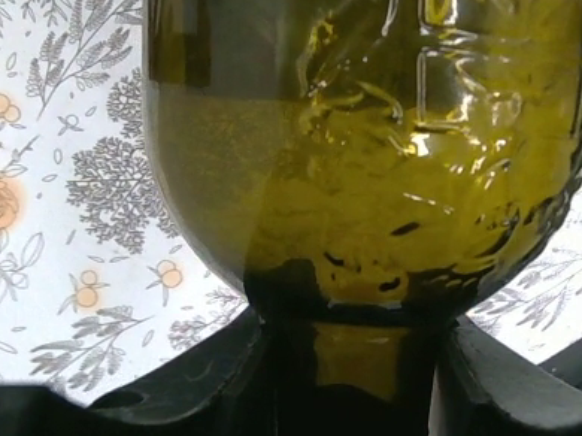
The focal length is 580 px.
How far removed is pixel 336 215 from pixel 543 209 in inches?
1.31

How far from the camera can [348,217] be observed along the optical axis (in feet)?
0.28

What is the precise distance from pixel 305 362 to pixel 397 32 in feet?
0.19

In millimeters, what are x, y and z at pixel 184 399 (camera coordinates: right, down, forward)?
(-13, 22, 73)

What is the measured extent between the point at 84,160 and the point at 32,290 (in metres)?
0.08

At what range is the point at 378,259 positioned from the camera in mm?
86

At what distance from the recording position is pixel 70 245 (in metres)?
0.32

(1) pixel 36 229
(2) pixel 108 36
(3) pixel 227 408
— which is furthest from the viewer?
(1) pixel 36 229

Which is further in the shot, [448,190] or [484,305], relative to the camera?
[484,305]

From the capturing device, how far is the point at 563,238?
0.28 metres

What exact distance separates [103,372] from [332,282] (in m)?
0.28

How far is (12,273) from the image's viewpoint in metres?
0.33

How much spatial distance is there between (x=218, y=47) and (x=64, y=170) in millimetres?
249

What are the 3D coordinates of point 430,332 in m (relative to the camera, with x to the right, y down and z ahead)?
(0.025, 0.020, 0.101)

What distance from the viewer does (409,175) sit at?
0.267 ft

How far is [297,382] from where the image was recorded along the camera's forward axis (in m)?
0.11

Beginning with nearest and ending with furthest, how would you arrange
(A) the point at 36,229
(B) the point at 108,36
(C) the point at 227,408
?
(C) the point at 227,408, (B) the point at 108,36, (A) the point at 36,229

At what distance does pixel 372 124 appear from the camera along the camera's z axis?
8.0 centimetres

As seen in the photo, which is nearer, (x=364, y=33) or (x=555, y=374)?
(x=364, y=33)

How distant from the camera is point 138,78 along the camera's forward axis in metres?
0.30

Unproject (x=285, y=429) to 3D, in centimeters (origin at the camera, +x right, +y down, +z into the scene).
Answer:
(-0.1, 4.0, 11.1)

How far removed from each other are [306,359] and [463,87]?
0.177 feet
